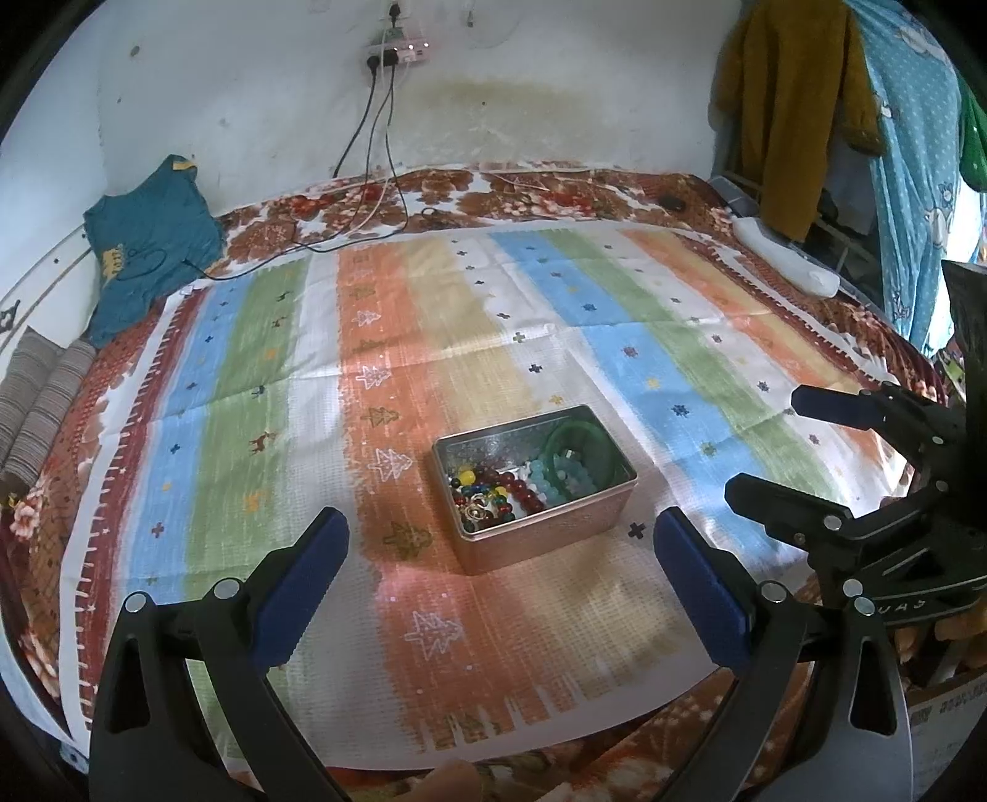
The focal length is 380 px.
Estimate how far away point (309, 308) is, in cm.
52.2
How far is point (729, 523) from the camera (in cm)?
29.9
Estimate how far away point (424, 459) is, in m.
0.352
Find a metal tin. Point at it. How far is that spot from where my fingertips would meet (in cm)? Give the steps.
Where the fingertips would meet: at (499, 505), depth ≈ 13.1 cm
Metal tin: at (512, 443), depth ≈ 32.5 cm
Ahead = object depth - fingertip depth = 32.5 - 13.1 = 19.4 cm
Right of the fingertips ≈ 1.1 cm
Down from the fingertips ≈ -0.3 cm
Straight-line distance = √(ahead² + right² + down²) = √(19.4² + 1.1² + (-0.3)²) = 19.4 cm
